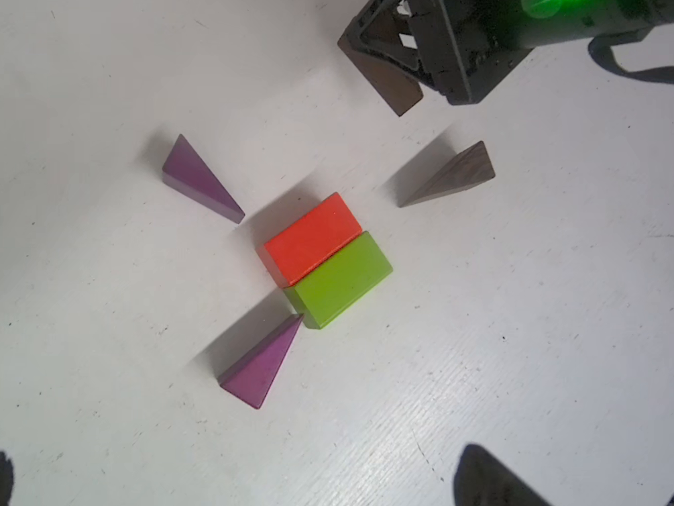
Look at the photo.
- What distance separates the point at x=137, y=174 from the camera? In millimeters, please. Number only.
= 281
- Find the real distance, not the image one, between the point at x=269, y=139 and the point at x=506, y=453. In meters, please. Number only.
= 0.254
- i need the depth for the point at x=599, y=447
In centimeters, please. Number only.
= 37.0
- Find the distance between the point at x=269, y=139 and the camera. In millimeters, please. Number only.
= 315
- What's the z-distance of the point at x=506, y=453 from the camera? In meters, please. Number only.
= 0.345
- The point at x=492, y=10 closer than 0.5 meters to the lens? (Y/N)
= Y.
